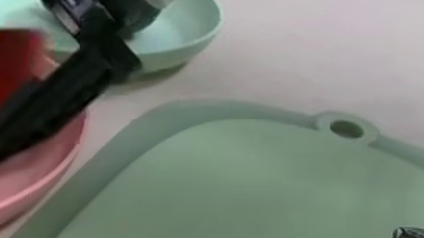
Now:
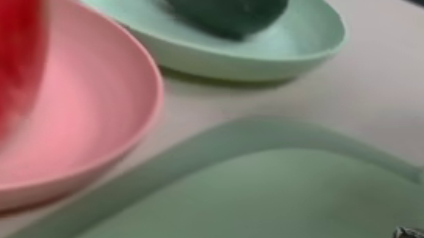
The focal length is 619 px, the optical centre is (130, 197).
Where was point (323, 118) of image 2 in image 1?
[223, 91]
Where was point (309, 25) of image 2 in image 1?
[188, 14]
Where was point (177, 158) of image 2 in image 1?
[116, 153]
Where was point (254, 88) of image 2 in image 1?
[158, 78]
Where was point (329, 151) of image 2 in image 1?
[237, 118]
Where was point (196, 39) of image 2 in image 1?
hidden
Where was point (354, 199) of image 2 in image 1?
[270, 154]
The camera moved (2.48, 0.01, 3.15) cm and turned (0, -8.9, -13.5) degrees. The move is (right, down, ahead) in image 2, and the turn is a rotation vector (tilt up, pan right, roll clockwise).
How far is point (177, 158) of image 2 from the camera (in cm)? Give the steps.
Same point in image 1: (116, 153)
Lens distortion: small
Corrected for the turn = (116, 153) rotated by (0, 8.9, 13.5) degrees = (223, 162)
Parallax in x = 223 - 177 = 46 px
Pixels from centre = 223 - 130 = 93 px
Depth = (focal length · move right - pixels from centre · move ahead) / parallax = (619 · 2.48 - 93 · 3.15) / 46 = (1535.12 - 292.95) / 46 = 1242.17 / 46 = 27.0 cm
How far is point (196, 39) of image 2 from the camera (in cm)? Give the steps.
Same point in image 1: hidden, so can't triangulate
Depth ≈ 38.6 cm
